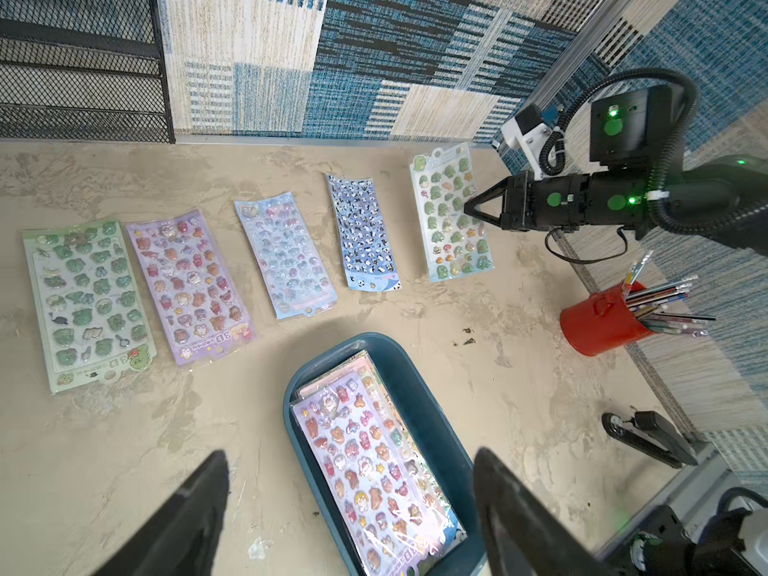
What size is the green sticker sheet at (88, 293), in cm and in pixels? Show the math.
Physical size: about 19.0 cm
Edge pixels: (75, 226), (105, 382)
Apparent size = sqrt((105 - 75)^2 + (382 - 226)^2) = 159 px
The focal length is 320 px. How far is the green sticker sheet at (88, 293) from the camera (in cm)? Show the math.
Distance from the camera = focal length * physical size / apparent size = 320 * 19.0 / 159 = 38.2 cm
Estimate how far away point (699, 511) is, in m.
0.509
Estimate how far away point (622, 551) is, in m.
0.431
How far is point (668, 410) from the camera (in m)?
0.595
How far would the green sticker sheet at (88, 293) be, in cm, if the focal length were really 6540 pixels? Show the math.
Distance from the camera = focal length * physical size / apparent size = 6540 * 19.0 / 159 = 781.5 cm
